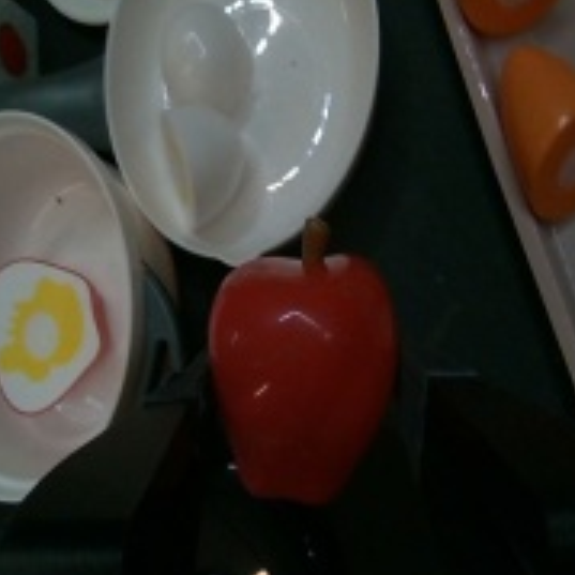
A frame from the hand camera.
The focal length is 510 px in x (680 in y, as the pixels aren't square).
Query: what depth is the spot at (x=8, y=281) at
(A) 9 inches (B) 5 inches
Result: A
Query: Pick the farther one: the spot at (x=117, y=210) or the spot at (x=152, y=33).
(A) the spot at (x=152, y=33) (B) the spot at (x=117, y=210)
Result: A
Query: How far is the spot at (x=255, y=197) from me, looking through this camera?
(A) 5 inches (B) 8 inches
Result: B
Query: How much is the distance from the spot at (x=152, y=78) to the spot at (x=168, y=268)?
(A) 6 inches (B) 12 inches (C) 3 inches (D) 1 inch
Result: C
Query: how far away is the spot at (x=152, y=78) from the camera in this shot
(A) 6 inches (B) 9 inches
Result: B
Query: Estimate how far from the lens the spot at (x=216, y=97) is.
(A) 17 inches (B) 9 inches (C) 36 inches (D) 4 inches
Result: B
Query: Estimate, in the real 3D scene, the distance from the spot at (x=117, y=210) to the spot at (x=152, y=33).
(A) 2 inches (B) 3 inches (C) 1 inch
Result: B
